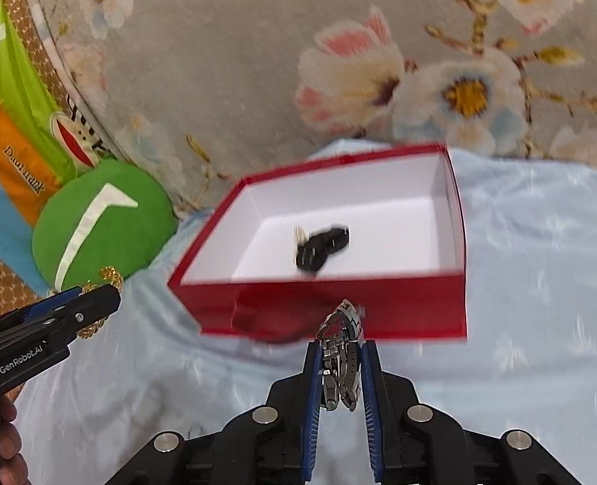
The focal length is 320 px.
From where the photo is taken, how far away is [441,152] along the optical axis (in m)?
0.399

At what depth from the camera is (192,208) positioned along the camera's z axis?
2.358 ft

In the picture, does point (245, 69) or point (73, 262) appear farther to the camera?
point (73, 262)

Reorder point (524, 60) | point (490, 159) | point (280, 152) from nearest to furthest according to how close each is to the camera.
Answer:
1. point (524, 60)
2. point (490, 159)
3. point (280, 152)

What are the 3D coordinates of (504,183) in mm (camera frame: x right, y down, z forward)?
(292, -92, 393)

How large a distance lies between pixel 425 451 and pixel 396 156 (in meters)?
0.420

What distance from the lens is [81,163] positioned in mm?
647

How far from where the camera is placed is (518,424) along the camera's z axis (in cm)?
18.2

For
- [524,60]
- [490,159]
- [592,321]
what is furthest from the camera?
[490,159]

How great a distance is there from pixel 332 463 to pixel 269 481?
0.199m

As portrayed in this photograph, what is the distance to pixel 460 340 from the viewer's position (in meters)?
0.273

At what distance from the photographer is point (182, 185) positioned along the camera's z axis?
2.214 ft

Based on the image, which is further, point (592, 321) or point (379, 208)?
point (379, 208)

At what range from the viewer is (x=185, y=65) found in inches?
18.29

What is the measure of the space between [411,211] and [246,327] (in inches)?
11.09

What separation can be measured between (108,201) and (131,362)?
0.391 meters

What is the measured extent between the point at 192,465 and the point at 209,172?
2.028ft

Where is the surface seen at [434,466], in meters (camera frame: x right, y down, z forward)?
(0.028, 0.048, 0.053)

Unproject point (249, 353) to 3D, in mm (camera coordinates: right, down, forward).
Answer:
(-58, 125, 349)

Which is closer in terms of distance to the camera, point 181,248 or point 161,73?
point 161,73

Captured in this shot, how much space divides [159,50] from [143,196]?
332 millimetres

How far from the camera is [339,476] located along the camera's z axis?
8.05 inches

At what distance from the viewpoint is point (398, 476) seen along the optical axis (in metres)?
0.057
